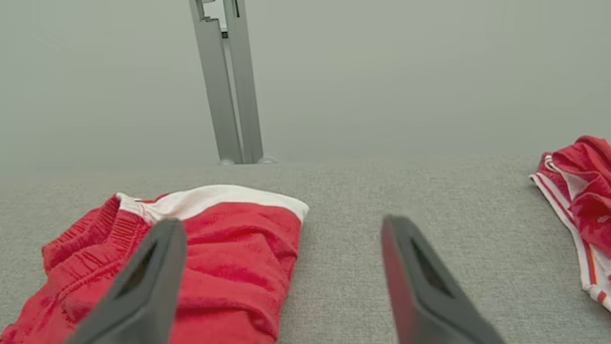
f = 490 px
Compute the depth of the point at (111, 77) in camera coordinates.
Around 78.0 cm.
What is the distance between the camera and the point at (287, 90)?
It's 77.3 cm away.
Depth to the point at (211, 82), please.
Approximately 77.6 cm.
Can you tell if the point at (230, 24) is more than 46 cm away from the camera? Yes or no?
yes
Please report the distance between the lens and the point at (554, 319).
28.5 cm.
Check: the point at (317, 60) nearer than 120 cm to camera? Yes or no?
yes
